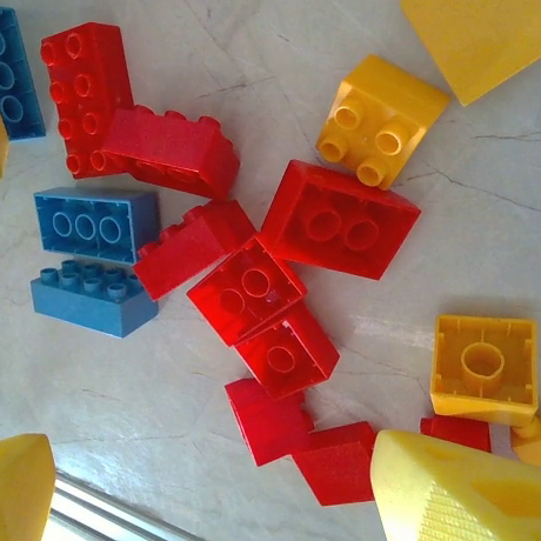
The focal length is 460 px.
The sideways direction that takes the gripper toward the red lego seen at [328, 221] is right.
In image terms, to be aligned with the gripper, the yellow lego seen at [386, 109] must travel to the left.
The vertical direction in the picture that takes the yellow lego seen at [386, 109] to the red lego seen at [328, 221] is down.
